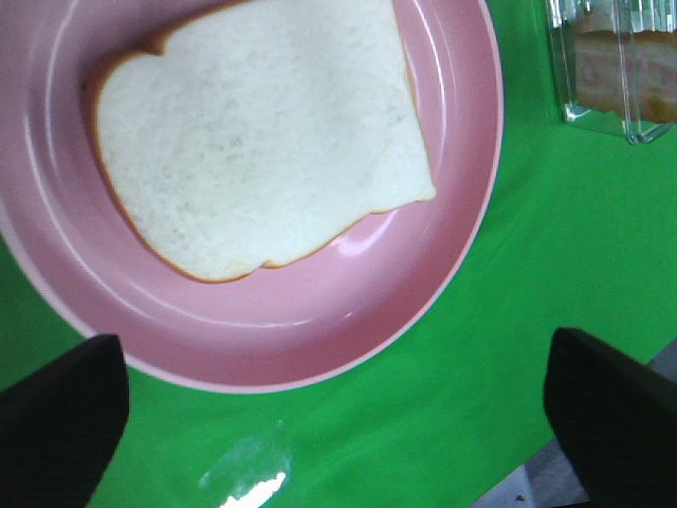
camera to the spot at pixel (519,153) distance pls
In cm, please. 30.2
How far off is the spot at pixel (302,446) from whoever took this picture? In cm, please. 27.9
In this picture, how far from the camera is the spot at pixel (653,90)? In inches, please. 9.8
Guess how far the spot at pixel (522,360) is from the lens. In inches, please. 13.8
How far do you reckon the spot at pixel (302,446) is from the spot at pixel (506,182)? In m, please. 0.185
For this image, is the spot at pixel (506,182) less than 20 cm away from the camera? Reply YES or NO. NO.
